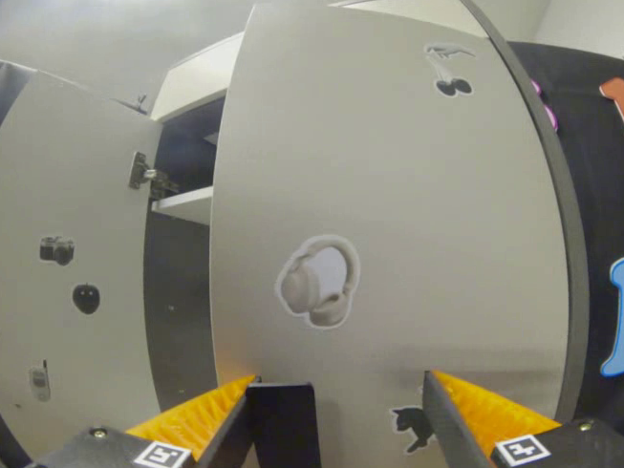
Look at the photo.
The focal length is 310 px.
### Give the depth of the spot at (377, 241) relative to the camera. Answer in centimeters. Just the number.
18.5

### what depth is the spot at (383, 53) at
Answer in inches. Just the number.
8.7

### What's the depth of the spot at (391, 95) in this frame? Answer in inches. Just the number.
8.3

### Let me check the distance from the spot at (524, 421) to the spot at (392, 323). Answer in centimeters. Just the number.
10.7

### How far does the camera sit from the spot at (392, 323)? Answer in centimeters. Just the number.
17.5

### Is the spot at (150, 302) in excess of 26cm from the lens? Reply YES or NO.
YES

